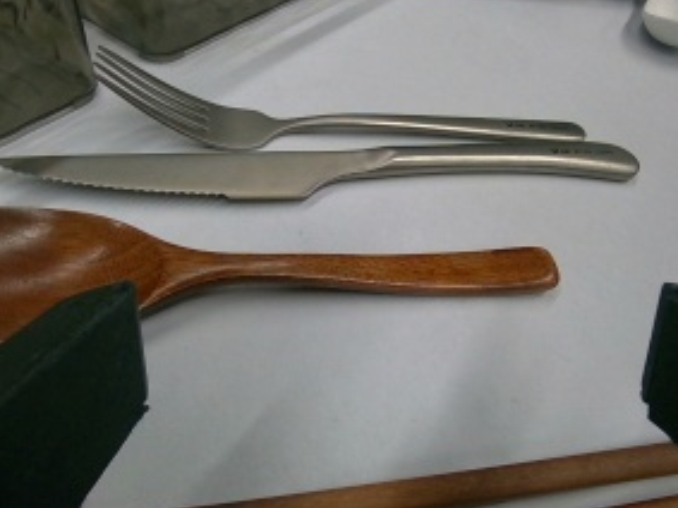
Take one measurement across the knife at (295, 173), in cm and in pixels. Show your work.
Actual size ≈ 21.0 cm
Opposite edges: (59, 180), (638, 164)
Size in pixels = √((638 − 59)² + (180 − 164)²) = 579 px
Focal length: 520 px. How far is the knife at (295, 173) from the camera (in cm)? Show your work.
Depth = focal length × actual size ÷ size in pixels = 520 × 21.0 ÷ 579 = 18.9 cm
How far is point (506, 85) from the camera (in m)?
0.240
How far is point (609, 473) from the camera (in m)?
0.127
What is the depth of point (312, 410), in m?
0.130
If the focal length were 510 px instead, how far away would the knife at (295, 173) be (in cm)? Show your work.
Depth = focal length × actual size ÷ size in pixels = 510 × 21.0 ÷ 579 = 18.5 cm
